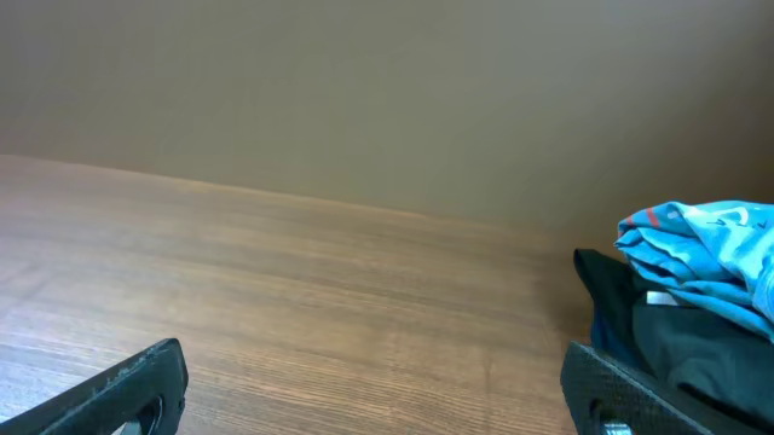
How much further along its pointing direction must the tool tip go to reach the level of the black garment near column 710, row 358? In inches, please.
Around 4.7 inches
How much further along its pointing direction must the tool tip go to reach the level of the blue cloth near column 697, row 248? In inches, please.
Around 8.3 inches
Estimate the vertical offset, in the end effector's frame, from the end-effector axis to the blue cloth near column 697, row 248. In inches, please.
3.4 inches down
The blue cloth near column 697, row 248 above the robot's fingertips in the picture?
Yes
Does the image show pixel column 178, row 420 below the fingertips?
Yes
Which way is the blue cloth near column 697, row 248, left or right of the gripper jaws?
Right
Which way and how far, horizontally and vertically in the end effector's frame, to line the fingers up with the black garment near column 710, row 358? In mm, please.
209 millimeters to the right, 115 millimeters down
